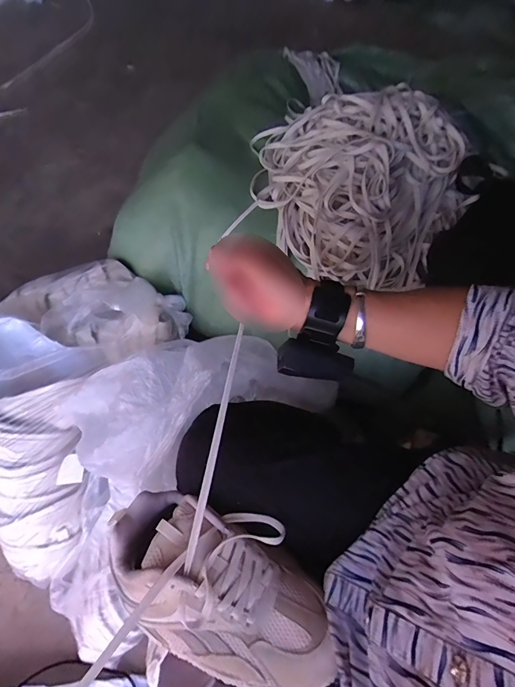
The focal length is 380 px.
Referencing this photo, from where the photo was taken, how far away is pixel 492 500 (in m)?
0.268

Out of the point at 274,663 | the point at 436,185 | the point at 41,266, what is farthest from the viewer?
the point at 41,266

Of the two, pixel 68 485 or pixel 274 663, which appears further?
pixel 68 485

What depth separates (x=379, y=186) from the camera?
21.89 inches

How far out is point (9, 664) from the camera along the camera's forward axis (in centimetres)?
65.0

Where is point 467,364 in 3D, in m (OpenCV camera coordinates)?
(0.187, 0.019, 0.337)

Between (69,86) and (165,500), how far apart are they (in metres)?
1.721

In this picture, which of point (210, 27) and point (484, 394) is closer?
point (484, 394)

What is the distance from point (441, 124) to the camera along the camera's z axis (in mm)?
577

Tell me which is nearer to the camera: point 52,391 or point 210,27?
point 52,391

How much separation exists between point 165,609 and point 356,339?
0.299 meters

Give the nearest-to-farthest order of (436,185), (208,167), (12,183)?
(436,185) < (208,167) < (12,183)

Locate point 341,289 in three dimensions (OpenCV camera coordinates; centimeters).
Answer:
(8.0, -5.2, 36.1)

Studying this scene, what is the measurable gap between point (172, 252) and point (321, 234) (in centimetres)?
29.5

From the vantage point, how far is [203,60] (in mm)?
1402

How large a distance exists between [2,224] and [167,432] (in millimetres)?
1038

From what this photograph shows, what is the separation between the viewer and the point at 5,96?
140.7cm

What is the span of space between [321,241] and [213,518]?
1.320 feet

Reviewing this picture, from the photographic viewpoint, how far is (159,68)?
146.2cm

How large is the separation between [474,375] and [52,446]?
2.042 ft

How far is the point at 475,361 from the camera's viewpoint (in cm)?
33.2

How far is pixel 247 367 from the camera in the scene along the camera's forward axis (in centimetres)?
49.1

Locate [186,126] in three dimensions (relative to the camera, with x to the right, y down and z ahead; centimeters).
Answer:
(-13.9, -42.7, 74.5)
